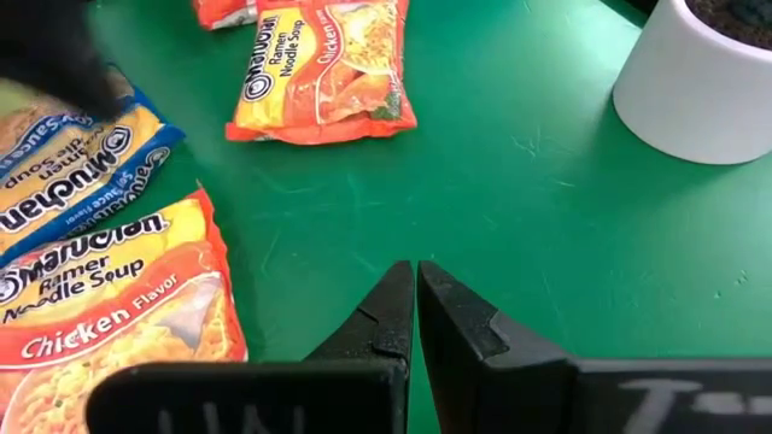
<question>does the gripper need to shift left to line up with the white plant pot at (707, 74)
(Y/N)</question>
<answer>N</answer>
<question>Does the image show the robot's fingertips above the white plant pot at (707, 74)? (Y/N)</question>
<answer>N</answer>
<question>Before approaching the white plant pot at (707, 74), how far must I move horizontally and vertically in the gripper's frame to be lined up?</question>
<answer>right by 6.1 inches, then up by 2.1 inches</answer>
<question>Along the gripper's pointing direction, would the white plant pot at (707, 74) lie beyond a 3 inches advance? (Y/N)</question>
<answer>Y</answer>
